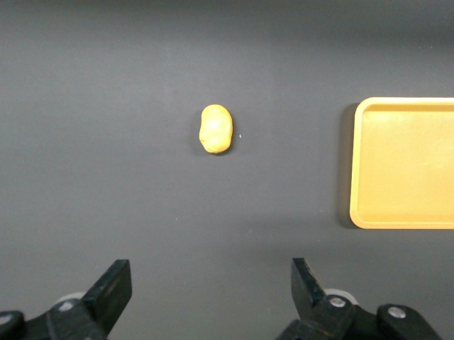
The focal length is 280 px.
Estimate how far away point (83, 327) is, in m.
0.086
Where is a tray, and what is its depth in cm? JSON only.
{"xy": [402, 166], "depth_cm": 56.2}
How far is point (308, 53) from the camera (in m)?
0.545
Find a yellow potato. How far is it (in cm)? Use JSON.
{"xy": [216, 127], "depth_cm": 51.5}
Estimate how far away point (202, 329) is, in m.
0.607
